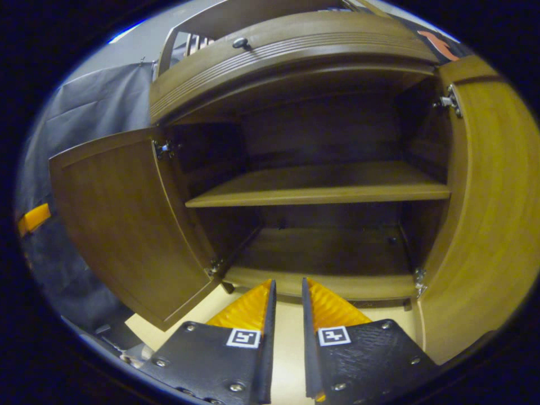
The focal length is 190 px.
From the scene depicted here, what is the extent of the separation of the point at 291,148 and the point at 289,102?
168mm

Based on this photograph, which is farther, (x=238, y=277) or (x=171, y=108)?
(x=238, y=277)

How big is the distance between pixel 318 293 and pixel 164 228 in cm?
36.3

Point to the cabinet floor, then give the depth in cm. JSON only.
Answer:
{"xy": [325, 250], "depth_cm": 54.1}

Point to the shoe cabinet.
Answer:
(319, 50)

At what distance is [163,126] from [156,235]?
27.2 centimetres

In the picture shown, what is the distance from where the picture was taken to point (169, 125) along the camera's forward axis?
326 mm

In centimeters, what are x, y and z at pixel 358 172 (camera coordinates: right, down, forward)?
(18.7, -7.3, 34.9)

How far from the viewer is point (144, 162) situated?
30.0cm

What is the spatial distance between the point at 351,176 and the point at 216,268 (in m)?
0.46

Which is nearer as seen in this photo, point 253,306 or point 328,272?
point 253,306

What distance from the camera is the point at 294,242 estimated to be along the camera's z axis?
0.62 metres

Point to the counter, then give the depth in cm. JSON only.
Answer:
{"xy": [286, 332], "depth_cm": 36.5}

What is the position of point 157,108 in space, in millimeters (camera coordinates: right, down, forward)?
(-244, -225, 277)

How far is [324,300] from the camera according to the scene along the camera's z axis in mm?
96

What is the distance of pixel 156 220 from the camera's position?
1.091 ft

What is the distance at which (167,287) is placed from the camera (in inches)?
13.00

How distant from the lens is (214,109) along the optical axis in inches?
13.00

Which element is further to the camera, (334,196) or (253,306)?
(334,196)

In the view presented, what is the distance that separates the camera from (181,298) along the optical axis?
1.166ft
